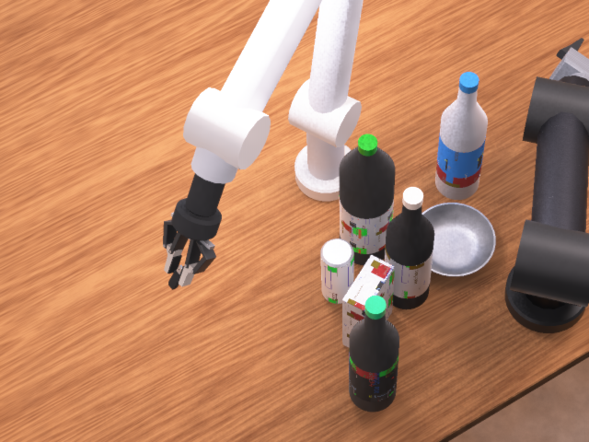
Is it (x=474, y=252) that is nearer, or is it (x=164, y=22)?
(x=474, y=252)

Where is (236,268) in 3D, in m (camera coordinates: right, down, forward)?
(-0.099, 0.080, 2.519)

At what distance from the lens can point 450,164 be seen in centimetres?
248.4

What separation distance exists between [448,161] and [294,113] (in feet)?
0.898

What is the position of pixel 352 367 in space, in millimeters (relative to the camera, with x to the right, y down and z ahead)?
(89, 224, 2277)

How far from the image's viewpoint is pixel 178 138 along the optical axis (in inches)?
104.54

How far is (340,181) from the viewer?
7.671 feet

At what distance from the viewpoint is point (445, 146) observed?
2453mm

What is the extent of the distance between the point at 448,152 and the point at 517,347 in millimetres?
339

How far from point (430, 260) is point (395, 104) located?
419 mm

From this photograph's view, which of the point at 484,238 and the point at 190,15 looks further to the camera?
the point at 190,15

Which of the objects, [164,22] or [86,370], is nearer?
[86,370]

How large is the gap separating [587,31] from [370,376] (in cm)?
86.9

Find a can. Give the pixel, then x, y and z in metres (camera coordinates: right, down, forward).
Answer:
(336,269), at (0.067, 0.077, 2.371)

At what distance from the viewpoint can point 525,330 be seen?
96.22 inches

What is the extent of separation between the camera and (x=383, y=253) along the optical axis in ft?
8.203

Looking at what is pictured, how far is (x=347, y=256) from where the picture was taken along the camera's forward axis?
7.778 feet

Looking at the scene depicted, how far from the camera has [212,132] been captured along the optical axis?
2024 mm
